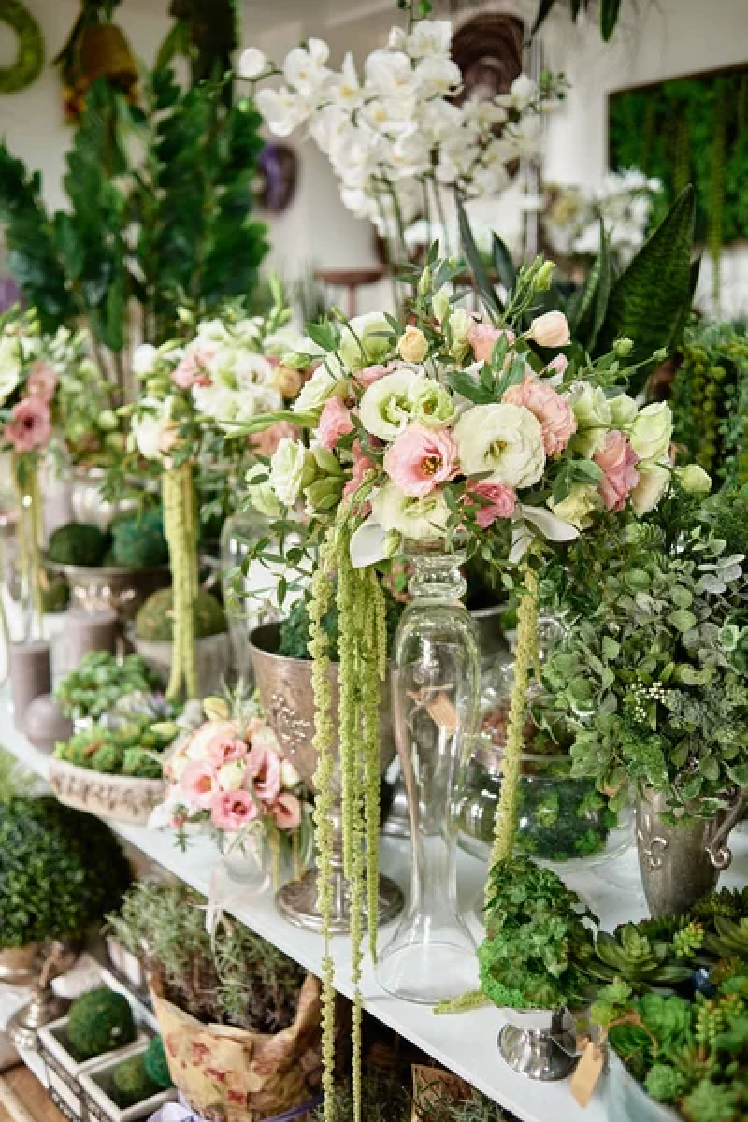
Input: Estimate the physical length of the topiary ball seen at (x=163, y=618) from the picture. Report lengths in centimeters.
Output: 12cm
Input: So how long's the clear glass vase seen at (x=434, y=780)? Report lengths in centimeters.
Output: 43cm
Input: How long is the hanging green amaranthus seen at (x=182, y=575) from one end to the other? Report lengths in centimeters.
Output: 29cm
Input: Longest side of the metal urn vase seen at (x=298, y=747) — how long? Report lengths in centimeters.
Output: 33cm
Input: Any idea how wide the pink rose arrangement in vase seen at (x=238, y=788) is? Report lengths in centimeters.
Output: 19cm
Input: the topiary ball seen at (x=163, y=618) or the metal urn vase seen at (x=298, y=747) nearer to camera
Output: the metal urn vase
